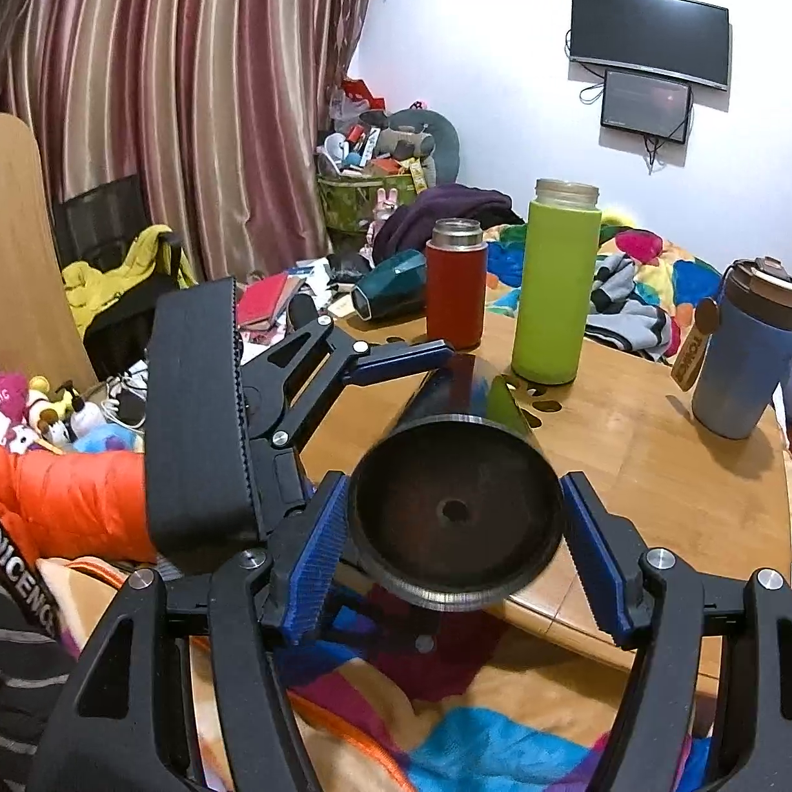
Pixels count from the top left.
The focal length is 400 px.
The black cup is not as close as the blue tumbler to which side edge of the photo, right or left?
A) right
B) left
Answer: A) right
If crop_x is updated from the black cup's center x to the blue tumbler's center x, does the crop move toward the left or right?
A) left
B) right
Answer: B) right
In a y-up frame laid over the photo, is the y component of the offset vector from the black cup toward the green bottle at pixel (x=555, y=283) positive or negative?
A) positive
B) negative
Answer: A) positive
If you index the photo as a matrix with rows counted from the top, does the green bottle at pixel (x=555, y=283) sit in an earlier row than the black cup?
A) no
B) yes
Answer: B) yes
